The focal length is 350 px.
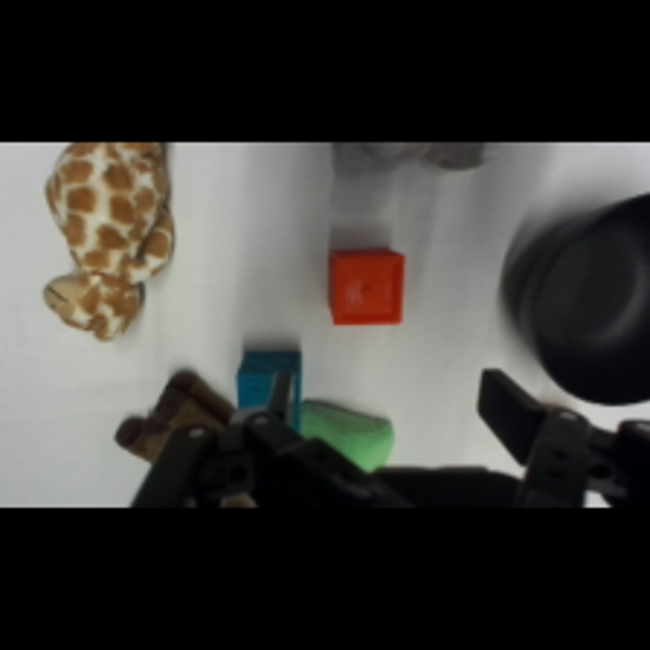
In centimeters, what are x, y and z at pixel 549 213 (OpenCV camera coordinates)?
(19.9, -10.4, 31.2)

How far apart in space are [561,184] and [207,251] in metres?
0.315

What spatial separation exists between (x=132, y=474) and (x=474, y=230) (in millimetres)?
425

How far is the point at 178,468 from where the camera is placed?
8.6cm

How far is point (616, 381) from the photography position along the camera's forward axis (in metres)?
0.317

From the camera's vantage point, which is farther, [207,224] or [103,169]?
[207,224]

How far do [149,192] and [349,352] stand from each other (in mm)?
214

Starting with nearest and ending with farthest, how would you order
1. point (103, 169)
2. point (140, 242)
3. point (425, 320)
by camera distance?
point (103, 169) < point (140, 242) < point (425, 320)

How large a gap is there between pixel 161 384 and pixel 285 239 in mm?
189

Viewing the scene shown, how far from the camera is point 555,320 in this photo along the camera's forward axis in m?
0.337

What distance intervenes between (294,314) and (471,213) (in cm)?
18.3

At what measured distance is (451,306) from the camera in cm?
33.4

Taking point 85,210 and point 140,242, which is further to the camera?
point 140,242

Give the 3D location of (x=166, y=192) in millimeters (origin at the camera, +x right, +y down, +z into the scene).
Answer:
(-134, -115, 295)

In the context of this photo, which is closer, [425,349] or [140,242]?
[140,242]

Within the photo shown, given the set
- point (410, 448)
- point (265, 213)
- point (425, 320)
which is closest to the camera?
point (265, 213)

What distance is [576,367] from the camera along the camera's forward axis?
0.329 meters

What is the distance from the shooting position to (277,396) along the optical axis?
0.125 m

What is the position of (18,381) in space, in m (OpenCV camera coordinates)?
(-0.298, 0.051, 0.340)

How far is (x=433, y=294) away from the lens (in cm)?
33.0

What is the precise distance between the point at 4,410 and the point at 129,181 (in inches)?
11.15

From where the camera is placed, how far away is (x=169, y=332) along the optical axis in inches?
13.05

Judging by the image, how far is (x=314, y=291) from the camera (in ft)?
1.067
